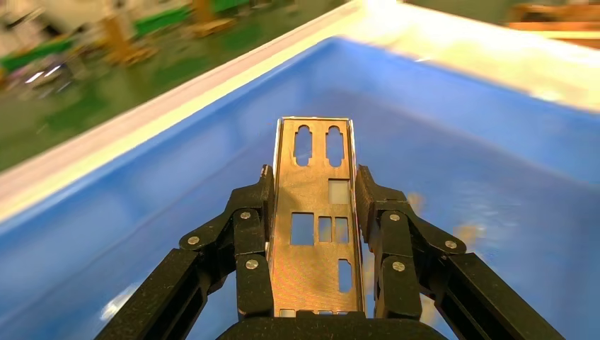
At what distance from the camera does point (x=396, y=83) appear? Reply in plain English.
Around 40.8 centimetres.
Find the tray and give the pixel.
(x=495, y=178)
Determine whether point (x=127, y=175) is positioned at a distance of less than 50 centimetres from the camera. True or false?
true
